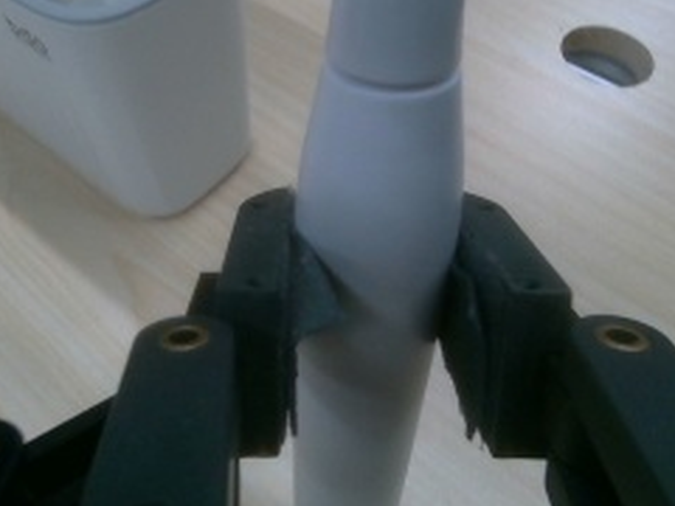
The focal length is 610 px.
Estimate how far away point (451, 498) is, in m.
0.210
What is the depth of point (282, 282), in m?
0.075
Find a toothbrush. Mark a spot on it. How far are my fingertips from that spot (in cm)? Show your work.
Where the fingertips would meet: at (356, 232), depth ≈ 11.2 cm
Toothbrush: at (386, 141), depth ≈ 7.7 cm
Forward = object depth − fingertip depth = 7.7 − 11.2 = -3.5 cm
Right of the fingertips ≈ 0.1 cm
Down from the fingertips ≈ -1.3 cm
Distance = √(forward² + right² + down²) = √((-3.5)² + 0.1² + (-1.3)²) = 3.7 cm
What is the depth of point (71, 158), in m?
0.274
